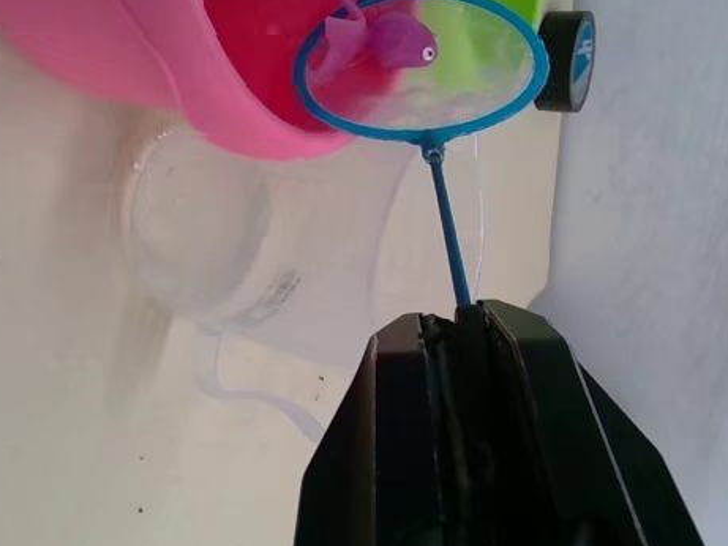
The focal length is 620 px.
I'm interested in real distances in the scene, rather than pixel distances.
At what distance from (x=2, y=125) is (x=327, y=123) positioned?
3.33 inches

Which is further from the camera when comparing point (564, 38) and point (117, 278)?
point (564, 38)

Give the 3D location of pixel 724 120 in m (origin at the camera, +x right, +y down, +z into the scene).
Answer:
(0.360, -0.153, 0.600)

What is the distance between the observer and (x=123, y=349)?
213mm

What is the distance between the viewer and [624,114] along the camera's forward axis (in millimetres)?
652

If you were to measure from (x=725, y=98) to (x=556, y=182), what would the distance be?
0.643 ft

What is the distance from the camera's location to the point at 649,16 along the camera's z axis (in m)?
0.601

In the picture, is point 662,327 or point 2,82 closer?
point 2,82

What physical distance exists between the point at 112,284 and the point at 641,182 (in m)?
0.613

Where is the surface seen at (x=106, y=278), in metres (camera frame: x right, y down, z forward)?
(-0.082, 0.002, 0.204)

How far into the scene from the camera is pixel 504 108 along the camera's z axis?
0.176 m

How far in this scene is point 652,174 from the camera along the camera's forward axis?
0.659 m

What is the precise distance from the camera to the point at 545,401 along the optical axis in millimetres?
63

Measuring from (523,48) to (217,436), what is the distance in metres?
0.186

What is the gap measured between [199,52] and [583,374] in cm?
9.6

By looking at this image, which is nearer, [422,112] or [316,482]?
[316,482]

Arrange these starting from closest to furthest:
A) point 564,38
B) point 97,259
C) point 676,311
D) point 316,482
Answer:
point 316,482
point 97,259
point 564,38
point 676,311

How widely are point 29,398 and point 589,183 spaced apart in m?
0.642

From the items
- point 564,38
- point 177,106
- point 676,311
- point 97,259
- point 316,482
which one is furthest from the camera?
point 676,311

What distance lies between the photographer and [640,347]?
74.1 cm

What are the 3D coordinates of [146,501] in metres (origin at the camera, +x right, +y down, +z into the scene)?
(-0.082, 0.086, 0.232)

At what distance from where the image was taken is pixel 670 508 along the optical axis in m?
0.057

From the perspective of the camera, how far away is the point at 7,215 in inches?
6.87
